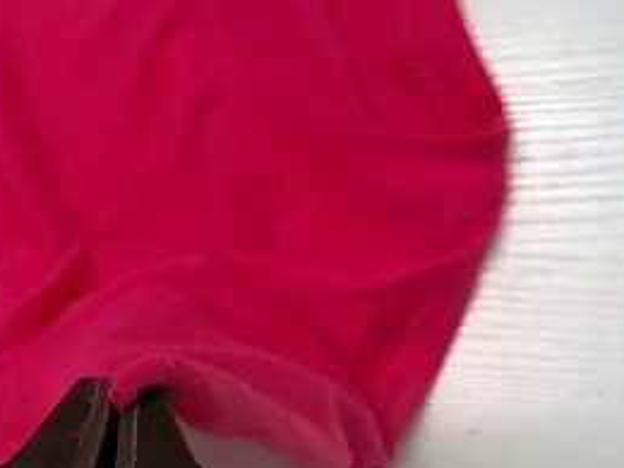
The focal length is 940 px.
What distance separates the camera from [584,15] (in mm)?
334

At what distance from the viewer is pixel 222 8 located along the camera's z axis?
1.164ft

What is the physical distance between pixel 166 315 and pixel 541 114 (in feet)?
0.466

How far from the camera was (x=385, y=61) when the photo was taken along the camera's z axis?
13.42 inches

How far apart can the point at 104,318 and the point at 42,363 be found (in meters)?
0.030

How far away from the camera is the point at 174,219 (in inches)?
13.54

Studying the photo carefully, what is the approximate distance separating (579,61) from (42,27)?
0.653 feet

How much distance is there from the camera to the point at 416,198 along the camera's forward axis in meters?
0.329

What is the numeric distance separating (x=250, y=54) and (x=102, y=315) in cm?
11.0

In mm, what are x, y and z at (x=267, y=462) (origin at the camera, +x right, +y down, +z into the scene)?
(-16, 79, 324)

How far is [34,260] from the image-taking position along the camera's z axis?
349 millimetres

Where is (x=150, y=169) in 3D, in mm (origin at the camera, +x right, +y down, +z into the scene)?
(-61, -24, 349)

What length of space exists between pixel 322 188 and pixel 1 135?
13.1cm

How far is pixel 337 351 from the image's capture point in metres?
0.323

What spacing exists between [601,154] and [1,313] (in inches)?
8.59

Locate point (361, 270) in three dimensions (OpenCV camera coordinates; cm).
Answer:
(1.6, 1.3, 32.9)

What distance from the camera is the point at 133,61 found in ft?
1.177

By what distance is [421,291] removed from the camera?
32.4cm
